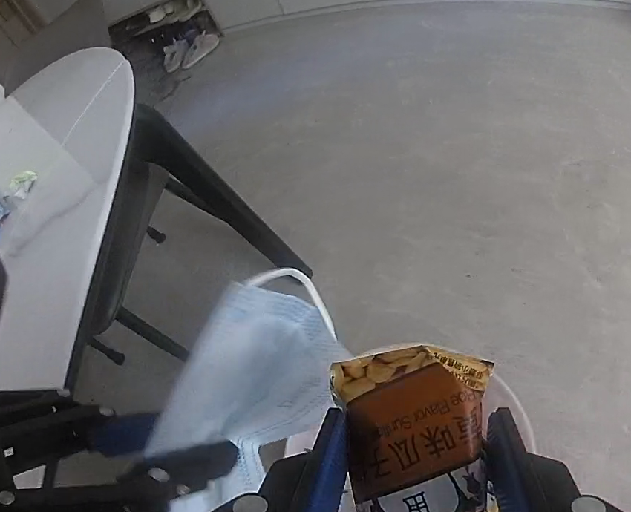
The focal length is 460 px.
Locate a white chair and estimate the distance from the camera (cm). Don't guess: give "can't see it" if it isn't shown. can't see it
How far from the point at (411, 75) is the point at (595, 375) in cm? Close to 116 cm.
